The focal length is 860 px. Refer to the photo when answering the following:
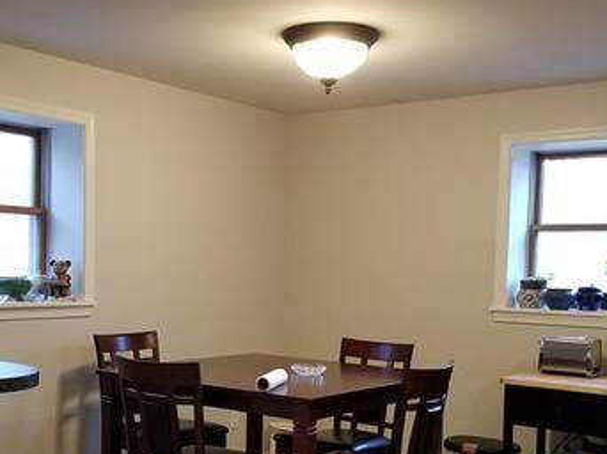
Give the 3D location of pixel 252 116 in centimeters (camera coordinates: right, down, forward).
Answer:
(-30, -65, 516)

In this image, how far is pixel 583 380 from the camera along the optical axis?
156 inches

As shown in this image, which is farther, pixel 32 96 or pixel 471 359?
pixel 471 359

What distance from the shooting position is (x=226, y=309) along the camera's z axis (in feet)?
16.3

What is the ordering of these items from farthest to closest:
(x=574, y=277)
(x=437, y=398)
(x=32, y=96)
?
1. (x=574, y=277)
2. (x=32, y=96)
3. (x=437, y=398)

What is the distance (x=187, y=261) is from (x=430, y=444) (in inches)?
80.7

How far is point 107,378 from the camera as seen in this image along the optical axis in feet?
11.2

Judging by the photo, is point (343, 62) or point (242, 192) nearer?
point (343, 62)

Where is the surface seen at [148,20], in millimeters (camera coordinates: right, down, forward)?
(-601, -793, 3373)

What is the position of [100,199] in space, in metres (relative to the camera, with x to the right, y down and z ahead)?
(-0.99, -0.13, 4.18)

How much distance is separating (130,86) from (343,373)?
1.89 m

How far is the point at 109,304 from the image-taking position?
13.8 ft

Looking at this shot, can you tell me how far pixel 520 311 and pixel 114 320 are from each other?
2.10m

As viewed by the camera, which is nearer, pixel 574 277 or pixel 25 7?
pixel 25 7

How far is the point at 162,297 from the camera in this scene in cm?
453

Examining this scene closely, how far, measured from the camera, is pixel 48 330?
12.8ft

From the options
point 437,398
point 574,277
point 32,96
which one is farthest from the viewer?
point 574,277

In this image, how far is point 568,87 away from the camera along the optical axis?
14.6 ft

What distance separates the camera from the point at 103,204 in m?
4.20

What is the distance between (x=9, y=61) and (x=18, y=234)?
0.85 metres

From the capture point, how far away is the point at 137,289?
14.4ft

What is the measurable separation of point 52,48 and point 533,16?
6.61 feet

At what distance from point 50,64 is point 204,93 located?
3.34 ft
